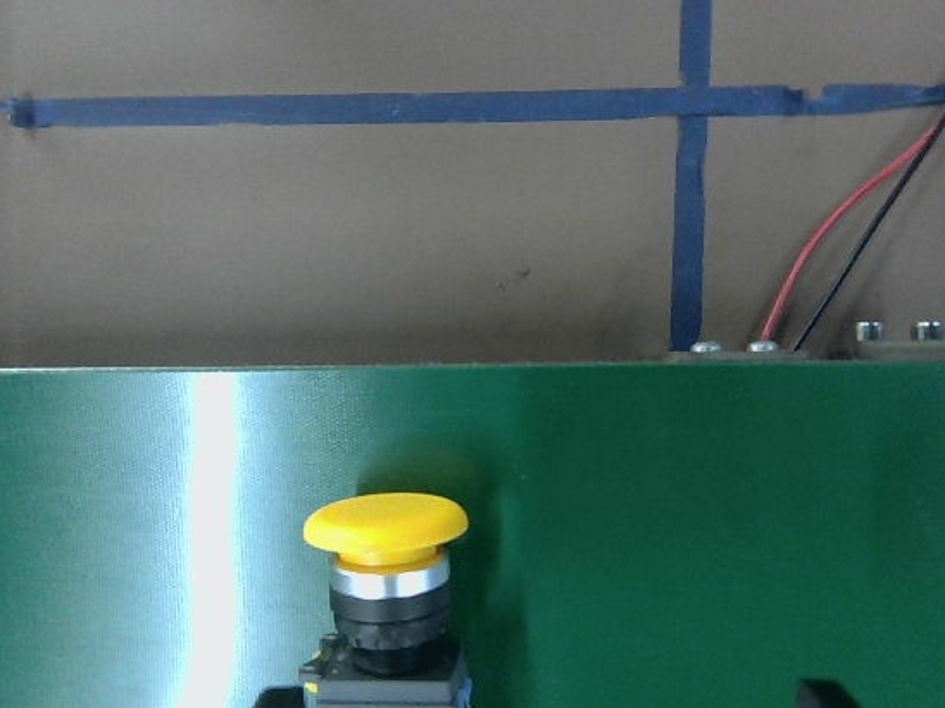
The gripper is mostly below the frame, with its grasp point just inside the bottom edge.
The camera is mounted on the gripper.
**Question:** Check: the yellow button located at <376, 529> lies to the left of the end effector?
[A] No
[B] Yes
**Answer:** [B] Yes

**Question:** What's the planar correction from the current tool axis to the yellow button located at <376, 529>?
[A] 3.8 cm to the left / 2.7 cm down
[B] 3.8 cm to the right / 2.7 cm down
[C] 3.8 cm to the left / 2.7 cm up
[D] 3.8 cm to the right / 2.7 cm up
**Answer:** [C] 3.8 cm to the left / 2.7 cm up

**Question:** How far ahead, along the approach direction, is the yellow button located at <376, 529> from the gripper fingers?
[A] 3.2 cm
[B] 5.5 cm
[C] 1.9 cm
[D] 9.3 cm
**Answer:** [A] 3.2 cm

